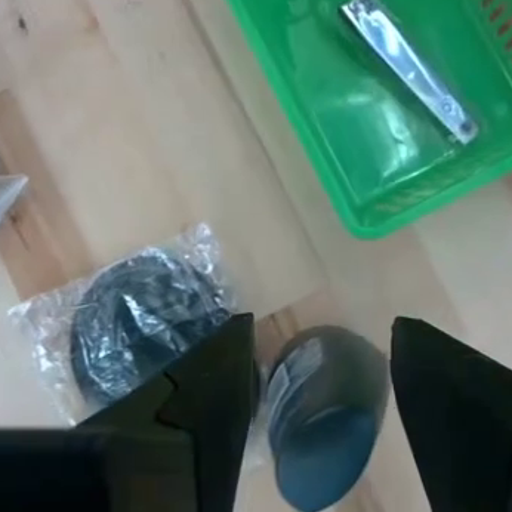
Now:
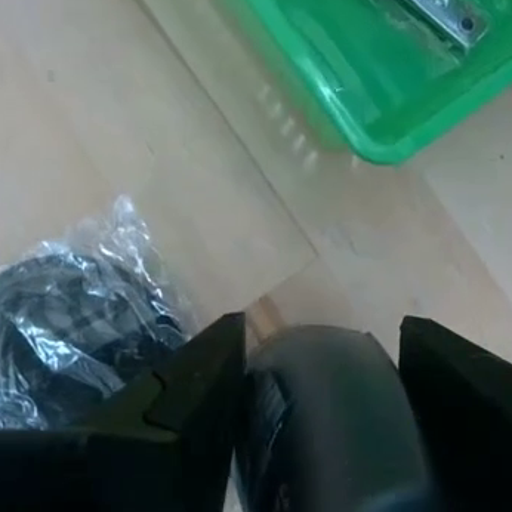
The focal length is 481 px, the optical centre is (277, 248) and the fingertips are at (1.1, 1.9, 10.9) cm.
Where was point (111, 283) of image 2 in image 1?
[190, 281]
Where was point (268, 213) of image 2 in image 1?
[299, 248]
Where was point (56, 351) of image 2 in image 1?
[149, 321]
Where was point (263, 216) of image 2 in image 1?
[296, 249]
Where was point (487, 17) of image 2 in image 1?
[484, 122]
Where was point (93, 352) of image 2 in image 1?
[174, 326]
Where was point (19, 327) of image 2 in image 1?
[127, 303]
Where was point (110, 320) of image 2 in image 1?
[186, 306]
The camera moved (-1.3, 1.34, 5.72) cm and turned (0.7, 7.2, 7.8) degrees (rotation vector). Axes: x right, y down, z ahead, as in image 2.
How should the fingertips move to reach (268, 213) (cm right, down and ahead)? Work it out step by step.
Match in image 1: (299, 248)
Lens distortion: small
Without the rotation = (299, 248) rotated by (-0.7, -7.2, -7.8) degrees = (239, 255)
Shift in y = 255 - 213 = 42 px
Pixels from centre = 255 - 248 = 7 px
Depth = (focal length * move down - pixels from centre * move ahead) / shift = (481 * 1.34 - 7 * 5.72) / 42 = (644.54 - 40.04) / 42 = 604.5 / 42 = 14.4 cm
Right of the camera = (x - centre x) * depth / focal length = (268 - 277) * 14.4 / 481 = -0.3 cm
Down from the camera = (y - centre y) * depth / focal length = (213 - 248) * 14.4 / 481 = -1.0 cm
Offset = (right, down, depth) - fingertips = (-0.3, -1.0, 14.4) - (1.1, 1.9, 10.9) = (-1.4, -2.9, 3.5) cm
If I closed now, would that point be between the fingertips? no
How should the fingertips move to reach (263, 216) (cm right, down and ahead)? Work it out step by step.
Match in image 1: (296, 249)
Lens distortion: small
Without the rotation = (296, 249) rotated by (-0.7, -7.2, -7.8) degrees = (236, 256)
Shift in y = 256 - 216 = 40 px
Pixels from centre = 256 - 248 = 8 px
Depth = (focal length * move down - pixels from centre * move ahead) / shift = (481 * 1.34 - 8 * 5.72) / 40 = (644.54 - 45.76) / 40 = 598.78 / 40 = 15.0 cm
Right of the camera = (x - centre x) * depth / focal length = (263 - 277) * 15.0 / 481 = -0.4 cm
Down from the camera = (y - centre y) * depth / focal length = (216 - 248) * 15.0 / 481 = -1.0 cm
Offset = (right, down, depth) - fingertips = (-0.4, -1.0, 15.0) - (1.1, 1.9, 10.9) = (-1.5, -2.9, 4.1) cm
If I closed now, would that point be between the fingertips? no
